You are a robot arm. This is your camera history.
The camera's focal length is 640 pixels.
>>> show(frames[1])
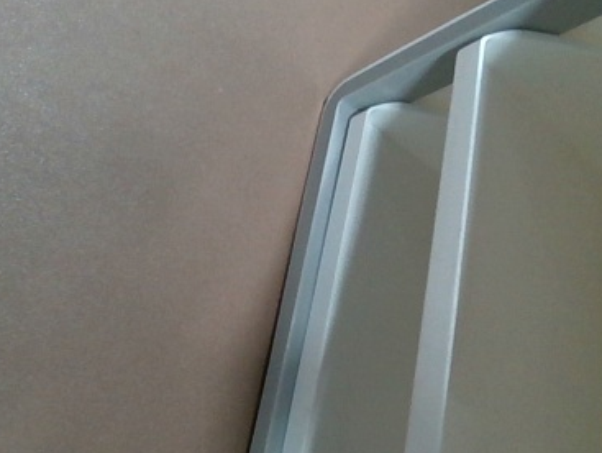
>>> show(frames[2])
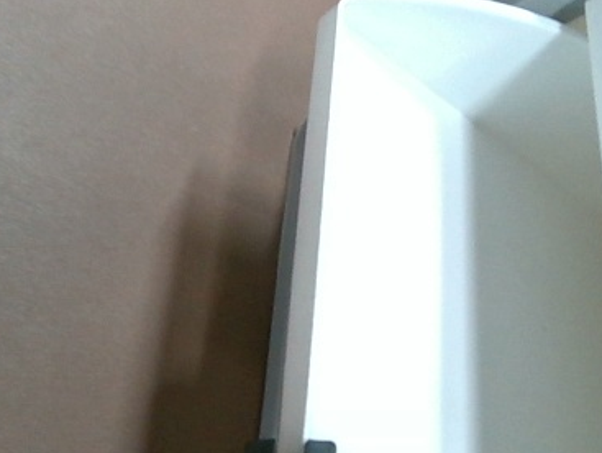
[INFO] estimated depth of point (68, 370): 209 mm.
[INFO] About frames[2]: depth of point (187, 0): 294 mm.
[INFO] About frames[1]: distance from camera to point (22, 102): 215 mm.
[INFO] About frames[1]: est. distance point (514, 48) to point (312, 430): 159 mm.
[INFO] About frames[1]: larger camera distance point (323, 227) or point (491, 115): Point (323, 227).
